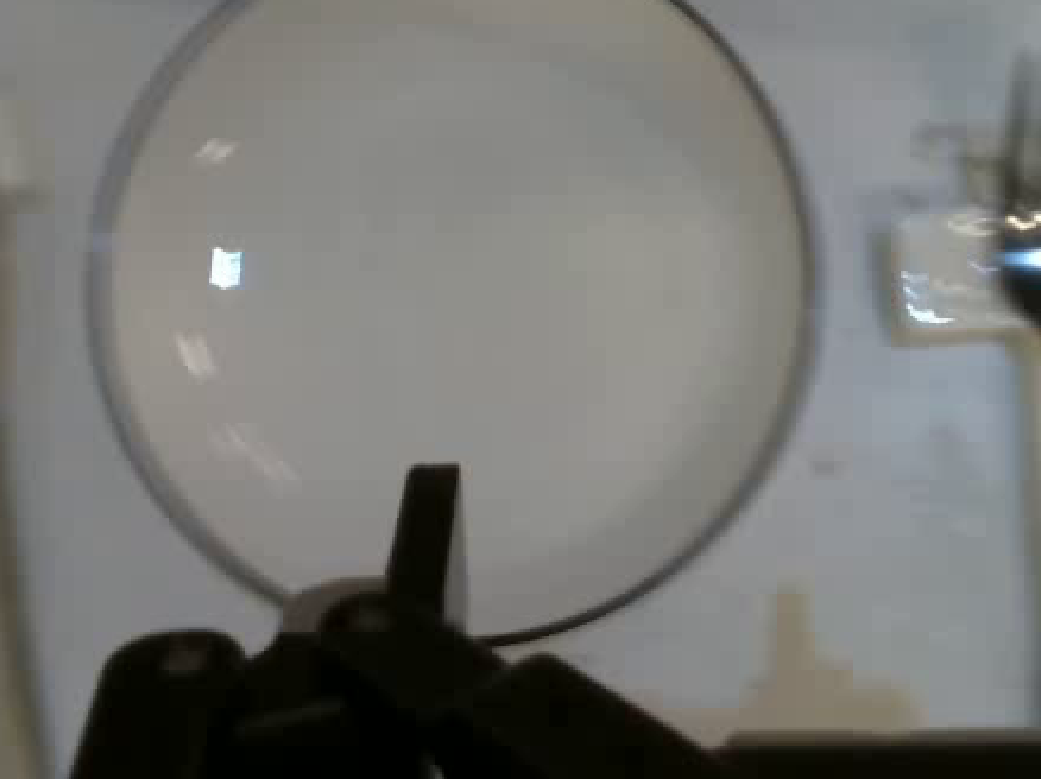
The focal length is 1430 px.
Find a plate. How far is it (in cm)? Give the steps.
Position in the image: (450, 203)
Edge pixels: (98, 208), (807, 339)
Apparent size = √((807 - 98)² + (339 - 208)²) = 721 px
True size ≈ 18.8 cm
Distance from the camera = focal length × true size / apparent size = 1430 × 18.8 / 721 = 37.3 cm
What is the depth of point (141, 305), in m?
0.376
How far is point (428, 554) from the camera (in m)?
0.148
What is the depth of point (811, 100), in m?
0.383
